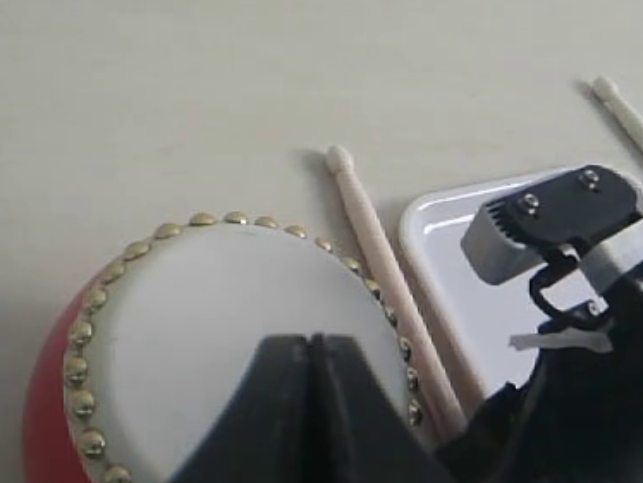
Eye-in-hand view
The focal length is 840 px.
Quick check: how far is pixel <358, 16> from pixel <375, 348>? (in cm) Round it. approx 33 cm
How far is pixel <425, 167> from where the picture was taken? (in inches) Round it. Its depth is about 20 in.
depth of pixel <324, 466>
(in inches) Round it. 4 in, roughly.
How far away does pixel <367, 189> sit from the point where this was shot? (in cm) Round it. That's 49 cm.
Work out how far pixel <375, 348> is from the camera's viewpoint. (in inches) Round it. I'd say 12 in.
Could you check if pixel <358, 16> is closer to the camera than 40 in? Yes.
